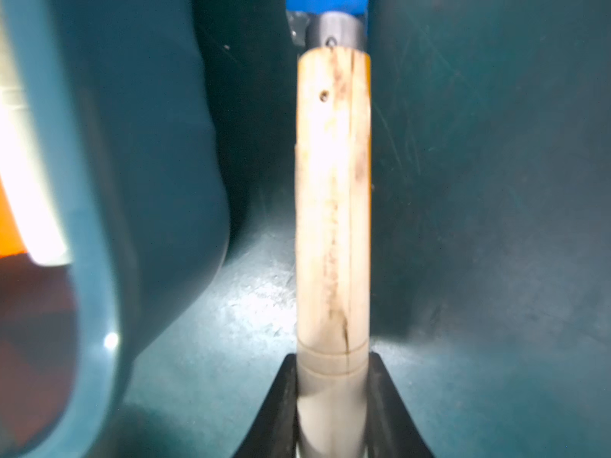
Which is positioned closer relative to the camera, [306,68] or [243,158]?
[306,68]

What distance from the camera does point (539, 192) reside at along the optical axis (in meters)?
0.092

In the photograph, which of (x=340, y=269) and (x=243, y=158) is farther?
(x=243, y=158)

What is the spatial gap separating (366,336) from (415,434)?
25mm

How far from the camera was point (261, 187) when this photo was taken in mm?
115

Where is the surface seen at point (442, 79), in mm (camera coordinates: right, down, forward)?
(52, -53, 93)

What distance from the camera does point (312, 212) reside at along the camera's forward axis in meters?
0.075

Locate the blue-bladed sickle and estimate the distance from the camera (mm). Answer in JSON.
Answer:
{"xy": [332, 190], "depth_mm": 73}

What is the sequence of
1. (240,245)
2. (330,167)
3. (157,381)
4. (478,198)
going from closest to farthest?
(330,167) → (478,198) → (240,245) → (157,381)

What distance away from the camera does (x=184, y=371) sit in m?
0.146

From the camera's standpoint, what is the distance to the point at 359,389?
0.077m

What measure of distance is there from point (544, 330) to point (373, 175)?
0.305ft

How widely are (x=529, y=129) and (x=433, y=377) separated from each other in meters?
0.104

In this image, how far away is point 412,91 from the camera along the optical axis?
0.314 ft

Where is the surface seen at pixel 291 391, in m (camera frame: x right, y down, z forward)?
(-0.004, 0.045, 0.078)

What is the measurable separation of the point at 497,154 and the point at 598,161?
0.035m

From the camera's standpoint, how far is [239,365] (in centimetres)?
13.7

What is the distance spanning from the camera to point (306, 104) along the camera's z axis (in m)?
0.072
